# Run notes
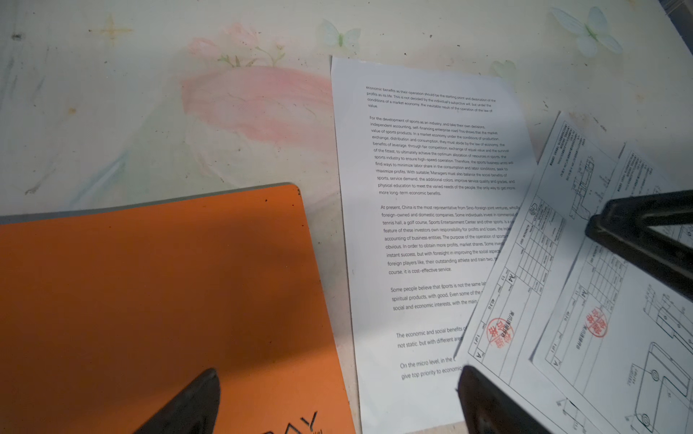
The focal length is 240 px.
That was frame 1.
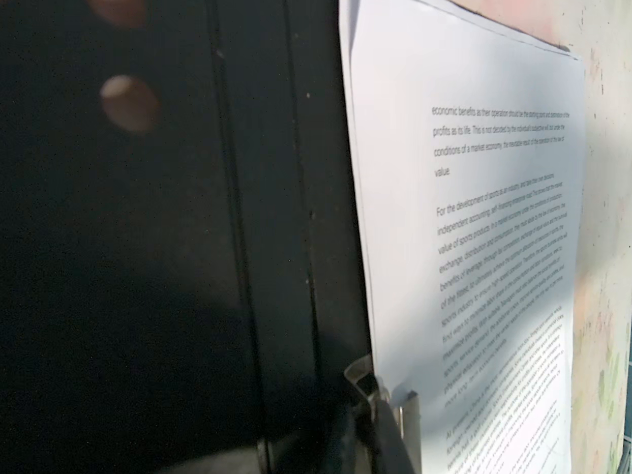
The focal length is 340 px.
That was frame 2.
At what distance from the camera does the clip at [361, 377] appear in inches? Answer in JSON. {"answer_in": 3.9}
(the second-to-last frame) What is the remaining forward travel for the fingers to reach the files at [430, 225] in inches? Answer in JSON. {"answer_in": 4.9}
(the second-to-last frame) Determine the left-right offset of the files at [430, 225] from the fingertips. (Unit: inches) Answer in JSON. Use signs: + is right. {"right_in": 3.2}
